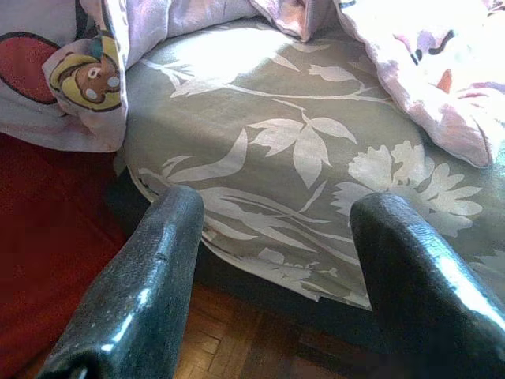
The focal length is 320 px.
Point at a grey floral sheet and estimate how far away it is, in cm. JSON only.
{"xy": [282, 128], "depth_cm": 27.4}
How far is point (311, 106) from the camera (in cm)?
27.2
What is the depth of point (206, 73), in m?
0.292
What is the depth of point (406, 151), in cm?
24.8
